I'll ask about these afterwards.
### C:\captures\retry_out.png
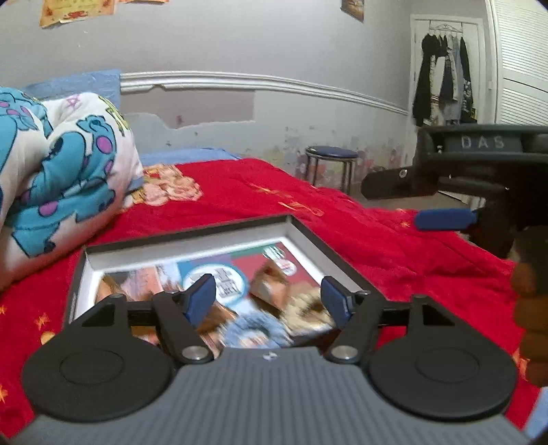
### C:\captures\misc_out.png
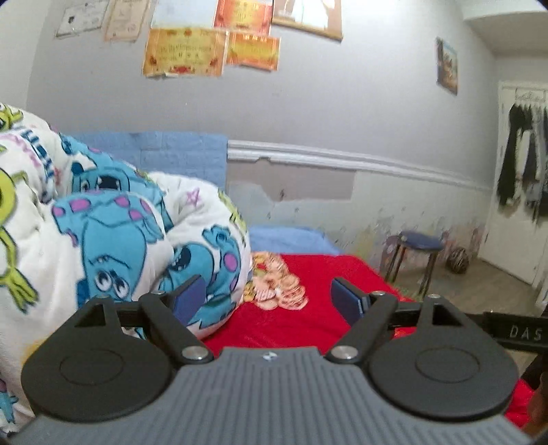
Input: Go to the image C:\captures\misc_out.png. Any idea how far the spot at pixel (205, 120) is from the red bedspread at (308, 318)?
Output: Roughly 964 millimeters.
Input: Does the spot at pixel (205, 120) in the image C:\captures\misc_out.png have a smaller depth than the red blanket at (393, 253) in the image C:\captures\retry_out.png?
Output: Nope.
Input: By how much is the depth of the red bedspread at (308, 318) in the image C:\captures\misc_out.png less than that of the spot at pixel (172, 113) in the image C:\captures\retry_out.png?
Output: 548 millimeters.
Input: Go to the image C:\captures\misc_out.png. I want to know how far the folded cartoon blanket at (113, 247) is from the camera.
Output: Roughly 318 millimeters.
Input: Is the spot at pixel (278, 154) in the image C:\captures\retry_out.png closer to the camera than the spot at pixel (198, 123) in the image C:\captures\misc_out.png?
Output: Nope.
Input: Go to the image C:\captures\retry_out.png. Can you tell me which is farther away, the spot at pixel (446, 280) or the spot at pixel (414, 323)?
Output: The spot at pixel (446, 280).
